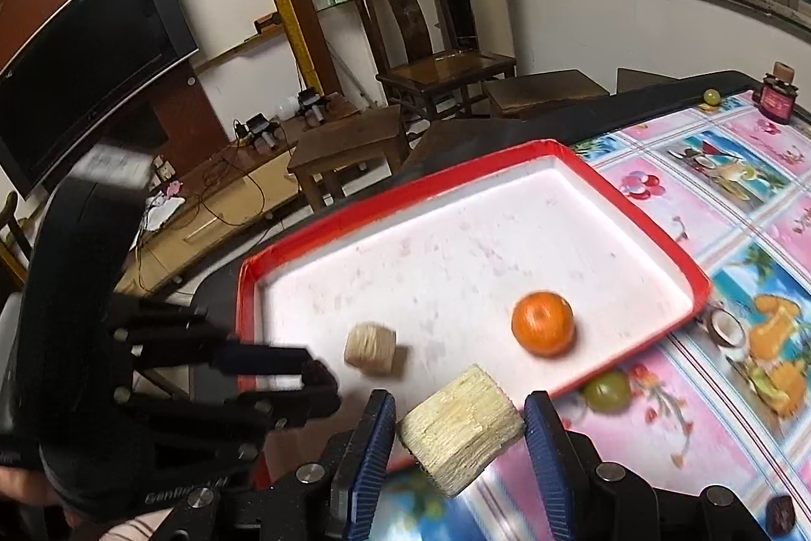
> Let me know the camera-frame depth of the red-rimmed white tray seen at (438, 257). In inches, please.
11.4 inches
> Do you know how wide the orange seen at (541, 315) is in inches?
1.4 inches
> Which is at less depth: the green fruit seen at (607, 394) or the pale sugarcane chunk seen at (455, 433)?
the pale sugarcane chunk
